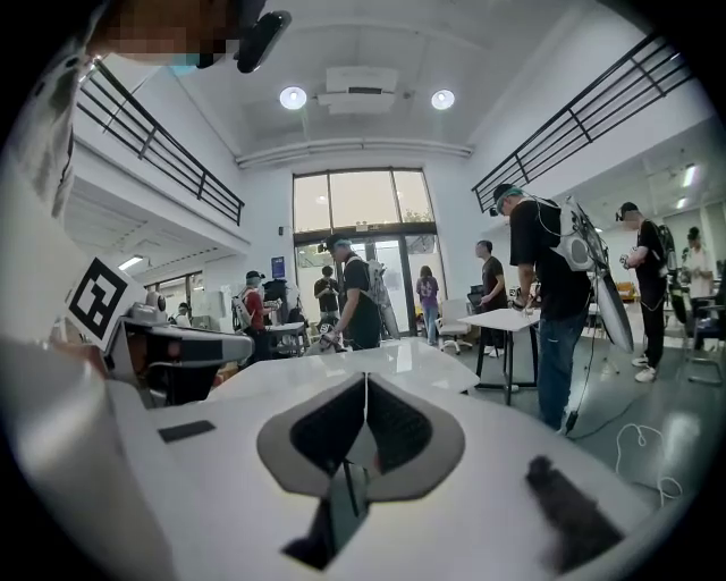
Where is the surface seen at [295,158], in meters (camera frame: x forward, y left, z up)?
(3.444, 1.772, 3.294)

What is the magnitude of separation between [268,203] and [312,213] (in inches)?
44.99

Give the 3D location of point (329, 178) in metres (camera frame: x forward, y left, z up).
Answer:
(3.994, 0.986, 2.961)

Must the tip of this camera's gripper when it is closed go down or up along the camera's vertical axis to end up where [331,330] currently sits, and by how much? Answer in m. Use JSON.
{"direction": "down", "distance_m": 0.240}

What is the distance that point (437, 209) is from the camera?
393.4cm

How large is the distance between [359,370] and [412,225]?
156.61 inches

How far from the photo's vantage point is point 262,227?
139.21 inches

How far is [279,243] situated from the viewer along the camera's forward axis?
11.716 feet

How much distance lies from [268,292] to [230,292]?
0.988 meters

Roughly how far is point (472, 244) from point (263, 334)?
15.906ft

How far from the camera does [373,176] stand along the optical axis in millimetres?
4123

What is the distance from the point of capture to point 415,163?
412.9 centimetres

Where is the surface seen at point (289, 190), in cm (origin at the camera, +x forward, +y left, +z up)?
(367.1, 190.6, 249.6)

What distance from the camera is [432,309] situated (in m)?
3.366

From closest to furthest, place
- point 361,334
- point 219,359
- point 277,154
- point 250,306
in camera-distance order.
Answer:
1. point 219,359
2. point 361,334
3. point 250,306
4. point 277,154

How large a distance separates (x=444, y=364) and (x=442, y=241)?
3873 mm

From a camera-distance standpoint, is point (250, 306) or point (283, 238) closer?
point (250, 306)

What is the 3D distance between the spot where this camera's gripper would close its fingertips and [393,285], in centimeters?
397.9

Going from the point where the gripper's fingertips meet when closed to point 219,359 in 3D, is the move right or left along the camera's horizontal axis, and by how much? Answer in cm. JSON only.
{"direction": "left", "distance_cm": 13.3}

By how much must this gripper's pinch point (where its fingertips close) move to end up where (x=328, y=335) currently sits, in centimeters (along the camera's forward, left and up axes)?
(107.2, 26.7, -26.3)

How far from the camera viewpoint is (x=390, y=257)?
4057mm

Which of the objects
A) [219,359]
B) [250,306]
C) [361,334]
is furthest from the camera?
[250,306]

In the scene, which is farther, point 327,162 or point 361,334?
point 327,162

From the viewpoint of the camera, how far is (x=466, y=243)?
3.883m

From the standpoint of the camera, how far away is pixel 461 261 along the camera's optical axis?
151.76 inches

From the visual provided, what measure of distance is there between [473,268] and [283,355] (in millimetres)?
4766

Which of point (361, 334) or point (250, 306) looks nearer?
point (361, 334)
